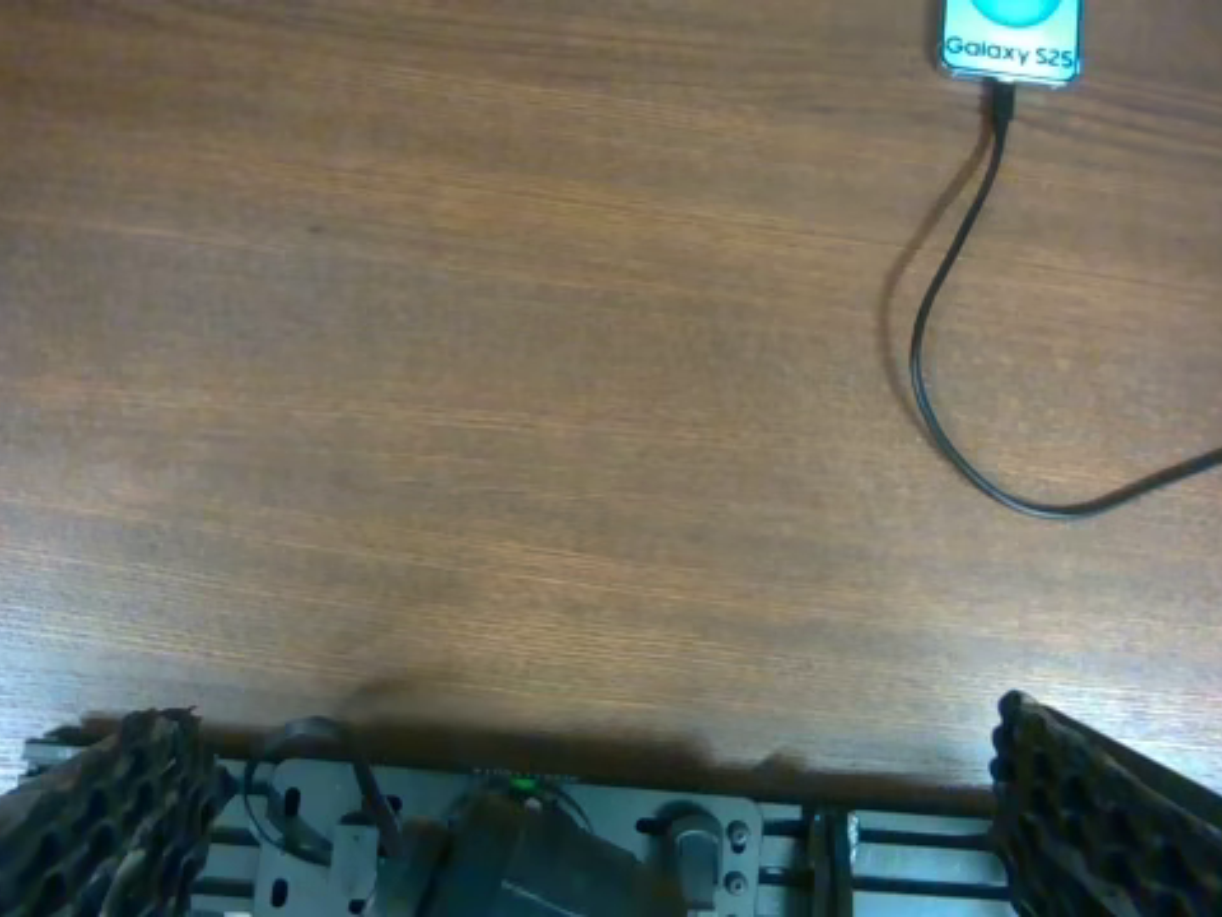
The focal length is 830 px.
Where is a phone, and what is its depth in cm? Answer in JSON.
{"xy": [1009, 39], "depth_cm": 40.1}
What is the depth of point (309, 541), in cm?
36.2
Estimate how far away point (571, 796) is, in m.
0.33
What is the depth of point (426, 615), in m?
0.36
